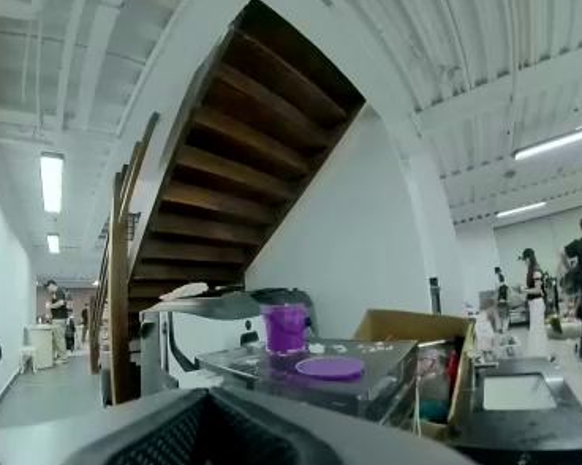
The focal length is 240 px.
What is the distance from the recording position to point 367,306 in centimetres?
174.6

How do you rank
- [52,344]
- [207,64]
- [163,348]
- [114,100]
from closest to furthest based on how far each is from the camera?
1. [163,348]
2. [207,64]
3. [114,100]
4. [52,344]

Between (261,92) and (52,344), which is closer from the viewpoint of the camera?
(261,92)

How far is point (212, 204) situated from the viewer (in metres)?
1.773

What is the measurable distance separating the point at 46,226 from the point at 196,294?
12.127 feet

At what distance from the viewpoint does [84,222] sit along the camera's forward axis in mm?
2815

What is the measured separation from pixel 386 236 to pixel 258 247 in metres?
1.208

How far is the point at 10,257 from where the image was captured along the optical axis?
1.673 meters

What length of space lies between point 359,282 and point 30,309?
531.0 centimetres

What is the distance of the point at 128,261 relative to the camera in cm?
167.4

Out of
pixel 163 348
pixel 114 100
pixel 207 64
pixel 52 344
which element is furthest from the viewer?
pixel 52 344

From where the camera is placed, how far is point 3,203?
1.407 metres

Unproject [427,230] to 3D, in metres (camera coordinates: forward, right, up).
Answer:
(1.871, 1.058, 0.039)

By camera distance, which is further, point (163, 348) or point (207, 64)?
point (207, 64)

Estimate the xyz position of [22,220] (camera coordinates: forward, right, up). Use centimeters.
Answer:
(208.6, -383.6, 36.4)

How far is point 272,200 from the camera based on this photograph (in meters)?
2.227

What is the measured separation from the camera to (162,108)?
1.408 meters

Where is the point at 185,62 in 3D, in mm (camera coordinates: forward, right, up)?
(1168, -524, 1012)

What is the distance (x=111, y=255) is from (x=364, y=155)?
7.456 feet

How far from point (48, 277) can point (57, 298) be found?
1.558ft

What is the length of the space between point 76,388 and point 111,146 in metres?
2.978

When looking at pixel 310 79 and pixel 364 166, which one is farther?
pixel 364 166

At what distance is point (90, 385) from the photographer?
191.1 cm
